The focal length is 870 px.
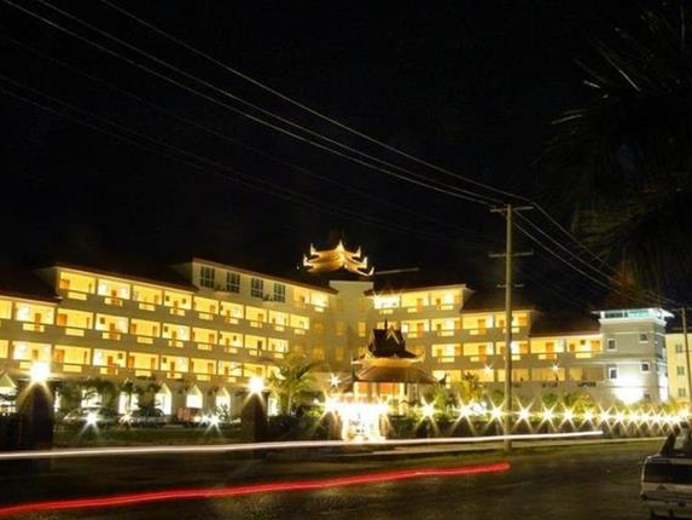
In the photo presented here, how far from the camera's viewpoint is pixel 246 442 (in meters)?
25.7

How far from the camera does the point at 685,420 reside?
1168 centimetres

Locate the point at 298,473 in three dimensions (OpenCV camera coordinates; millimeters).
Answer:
(-1110, 5010, 20531)

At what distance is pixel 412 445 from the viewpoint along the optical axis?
1314 inches

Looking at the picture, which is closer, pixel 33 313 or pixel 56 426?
pixel 56 426

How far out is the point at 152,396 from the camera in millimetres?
58028

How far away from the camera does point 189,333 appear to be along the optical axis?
66.0m

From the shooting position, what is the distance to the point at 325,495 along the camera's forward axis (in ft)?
51.1

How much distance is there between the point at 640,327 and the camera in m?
72.2

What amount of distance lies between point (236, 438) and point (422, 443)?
303 inches

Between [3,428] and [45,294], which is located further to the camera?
[45,294]

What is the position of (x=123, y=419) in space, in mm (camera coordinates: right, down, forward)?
(-11527, 8239, 45059)

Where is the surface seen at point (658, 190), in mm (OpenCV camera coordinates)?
(2360, -524, 6667)

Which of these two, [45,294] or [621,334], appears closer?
[45,294]

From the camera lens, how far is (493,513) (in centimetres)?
1319

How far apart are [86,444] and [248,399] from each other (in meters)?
7.19

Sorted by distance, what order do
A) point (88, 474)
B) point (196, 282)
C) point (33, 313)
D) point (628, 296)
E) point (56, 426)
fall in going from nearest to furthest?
point (628, 296)
point (88, 474)
point (56, 426)
point (33, 313)
point (196, 282)

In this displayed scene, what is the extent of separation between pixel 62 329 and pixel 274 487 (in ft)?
138

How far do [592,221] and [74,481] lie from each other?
1371 centimetres

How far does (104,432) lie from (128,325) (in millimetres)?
27579

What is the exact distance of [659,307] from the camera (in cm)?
1083

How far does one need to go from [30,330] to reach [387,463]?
35049 mm

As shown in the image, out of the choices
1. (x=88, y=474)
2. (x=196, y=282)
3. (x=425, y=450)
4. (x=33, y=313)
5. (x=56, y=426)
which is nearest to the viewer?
(x=88, y=474)
